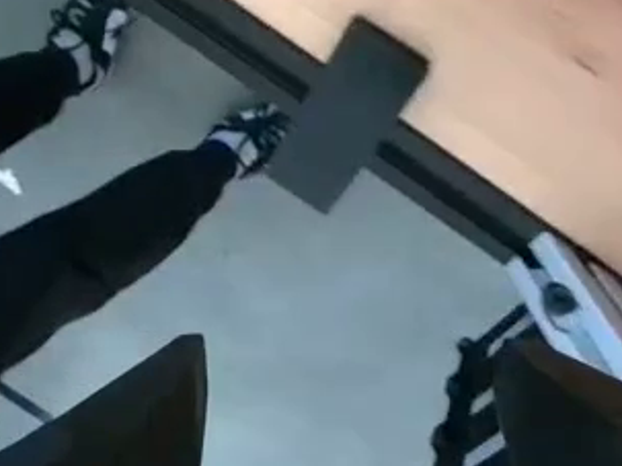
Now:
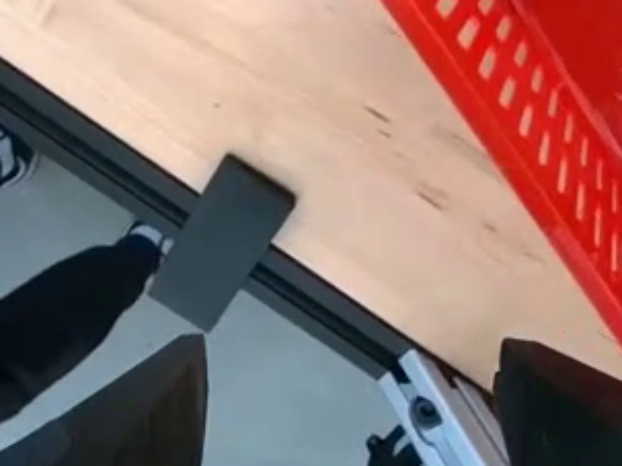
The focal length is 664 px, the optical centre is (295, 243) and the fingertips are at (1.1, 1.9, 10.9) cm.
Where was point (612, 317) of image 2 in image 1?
out of view
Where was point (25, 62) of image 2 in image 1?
out of view
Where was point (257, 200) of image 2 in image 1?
[386, 67]
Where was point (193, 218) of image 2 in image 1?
[314, 91]
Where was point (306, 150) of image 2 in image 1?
[446, 10]
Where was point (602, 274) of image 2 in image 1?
out of view
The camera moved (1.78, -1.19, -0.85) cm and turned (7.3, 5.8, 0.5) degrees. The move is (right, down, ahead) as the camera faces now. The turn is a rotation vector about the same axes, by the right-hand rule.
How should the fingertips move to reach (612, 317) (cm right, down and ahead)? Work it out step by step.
Match in image 1: out of view, so can't triangulate
Depth by eye ≈ 12.9 cm
Right of the camera = (x − centre x) × depth ÷ focal length = (612 − 295) × 12.9 ÷ 664 = 6.2 cm
Down from the camera = (y − centre y) × depth ÷ focal length = (317 − 243) × 12.9 ÷ 664 = 1.4 cm
Offset = (right, down, depth) − fingertips = (6.2, 1.4, 12.9) − (1.1, 1.9, 10.9) = (5.1, -0.5, 2.0) cm
Between the fingers? no
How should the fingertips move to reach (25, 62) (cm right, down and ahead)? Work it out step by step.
Match in image 1: out of view, so can't triangulate
Depth by eye ≈ 19.8 cm
Right of the camera = (x − centre x) × depth ÷ focal length = (25 − 295) × 19.8 ÷ 664 = -8.1 cm
Down from the camera = (y − centre y) × depth ÷ focal length = (62 − 243) × 19.8 ÷ 664 = -5.4 cm
Offset = (right, down, depth) − fingertips = (-8.1, -5.4, 19.8) − (1.1, 1.9, 10.9) = (-9.2, -7.3, 8.9) cm
Between the fingers? no
